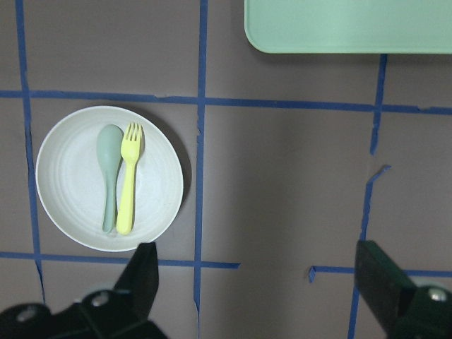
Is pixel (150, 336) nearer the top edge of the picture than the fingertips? No.
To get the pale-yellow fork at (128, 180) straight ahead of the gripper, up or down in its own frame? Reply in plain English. In the tool frame, the vertical direction toward the pale-yellow fork at (128, 180) is down.
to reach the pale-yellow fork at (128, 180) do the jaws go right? no
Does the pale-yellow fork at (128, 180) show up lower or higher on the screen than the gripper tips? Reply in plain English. In the camera image, the pale-yellow fork at (128, 180) appears higher than the gripper tips.
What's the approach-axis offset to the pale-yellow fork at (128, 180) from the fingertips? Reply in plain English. Measured along the approach axis, the fingertips are short of the pale-yellow fork at (128, 180) by 289 mm.
